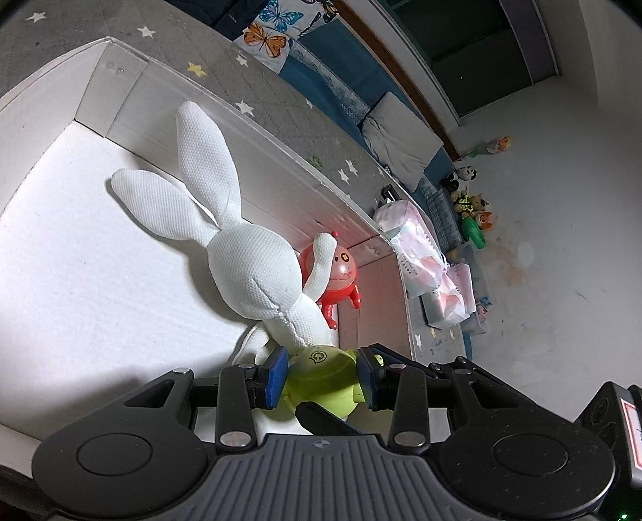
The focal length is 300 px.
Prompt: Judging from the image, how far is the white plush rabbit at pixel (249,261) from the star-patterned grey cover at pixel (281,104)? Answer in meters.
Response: around 0.291 m

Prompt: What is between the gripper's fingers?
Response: A shiny green toy is between the gripper's fingers.

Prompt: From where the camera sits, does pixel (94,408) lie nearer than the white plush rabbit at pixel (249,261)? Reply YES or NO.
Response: YES

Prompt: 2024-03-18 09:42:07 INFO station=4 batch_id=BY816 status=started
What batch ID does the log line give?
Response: The batch ID in the log line is BY816.

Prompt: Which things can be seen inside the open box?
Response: A rabbit plush, a red toy and a green toy

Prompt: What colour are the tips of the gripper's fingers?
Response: Blue

